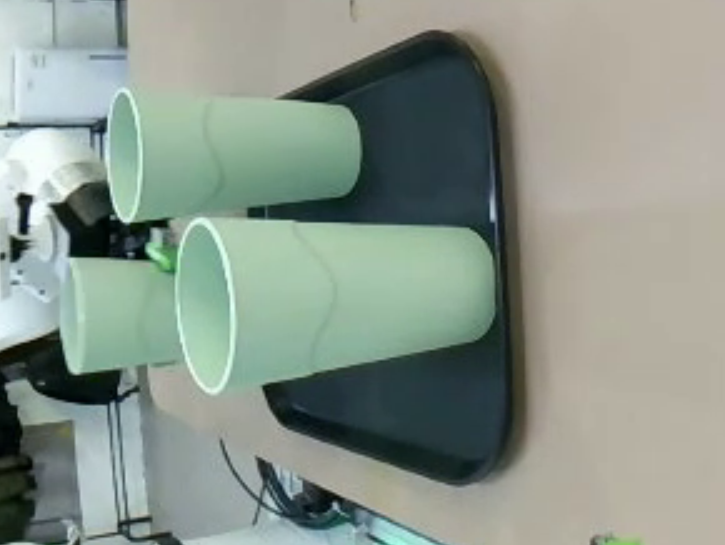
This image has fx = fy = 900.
Question: Give me the depth of the tray.
Answer: 55.8 cm

Question: What's the cup near (286,301)'s width?
Answer: 7.1 cm

Question: what depth is the cup near (286,301) at
Answer: 41.7 cm

Question: Next: overall length of the cup near (286,301).
Answer: 17.1 cm

Question: how far between the tray near (428,413) and the cup near (286,301)
Answer: 17.8 cm

